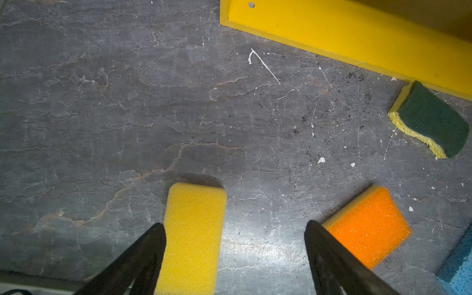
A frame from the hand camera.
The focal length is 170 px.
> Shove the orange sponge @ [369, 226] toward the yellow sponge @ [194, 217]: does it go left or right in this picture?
Left.
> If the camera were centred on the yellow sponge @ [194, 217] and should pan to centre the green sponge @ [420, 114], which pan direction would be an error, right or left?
Left.
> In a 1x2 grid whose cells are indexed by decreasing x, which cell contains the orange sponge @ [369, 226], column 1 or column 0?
Column 0.
